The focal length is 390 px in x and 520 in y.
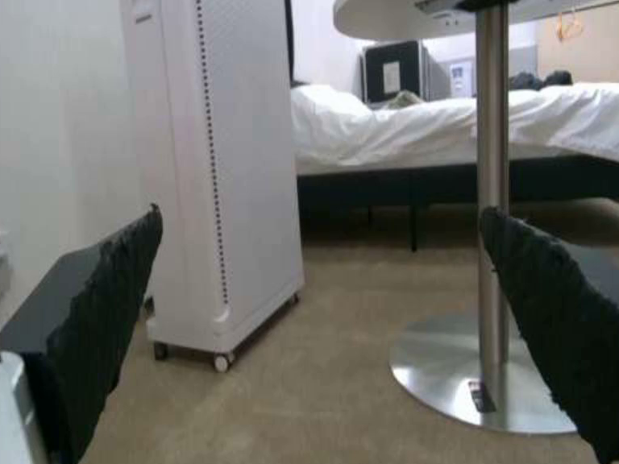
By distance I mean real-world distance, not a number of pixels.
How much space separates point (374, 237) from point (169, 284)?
4.530 feet

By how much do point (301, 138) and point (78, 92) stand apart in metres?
1.072

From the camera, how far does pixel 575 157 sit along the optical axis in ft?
5.414

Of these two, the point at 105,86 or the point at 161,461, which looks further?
the point at 105,86

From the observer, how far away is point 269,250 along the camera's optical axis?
1.278 meters

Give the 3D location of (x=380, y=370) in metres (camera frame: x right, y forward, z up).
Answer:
(0.184, 1.044, -0.275)

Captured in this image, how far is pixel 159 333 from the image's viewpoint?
1.163 m

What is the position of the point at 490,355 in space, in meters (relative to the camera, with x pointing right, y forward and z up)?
(0.443, 0.982, -0.228)

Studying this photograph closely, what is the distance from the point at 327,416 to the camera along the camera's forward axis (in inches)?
35.33

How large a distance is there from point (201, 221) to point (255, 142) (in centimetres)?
26.9

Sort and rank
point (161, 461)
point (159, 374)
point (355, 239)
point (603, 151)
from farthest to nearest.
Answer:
point (355, 239) > point (603, 151) > point (159, 374) > point (161, 461)

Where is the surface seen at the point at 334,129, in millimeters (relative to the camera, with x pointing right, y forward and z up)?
(120, 1974, 389)

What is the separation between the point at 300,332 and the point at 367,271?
0.542m

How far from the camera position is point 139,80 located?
1033mm

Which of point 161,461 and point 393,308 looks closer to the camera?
point 161,461

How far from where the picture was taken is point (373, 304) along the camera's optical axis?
1.414 metres

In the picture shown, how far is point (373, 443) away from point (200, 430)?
1.280 feet

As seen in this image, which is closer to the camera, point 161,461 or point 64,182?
point 161,461

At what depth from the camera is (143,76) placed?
1.027 meters

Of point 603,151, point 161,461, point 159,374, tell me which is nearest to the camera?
point 161,461

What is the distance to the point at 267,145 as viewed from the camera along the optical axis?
124.5cm

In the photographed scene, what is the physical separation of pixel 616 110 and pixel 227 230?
5.088 ft

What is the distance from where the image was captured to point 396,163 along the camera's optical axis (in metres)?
1.895
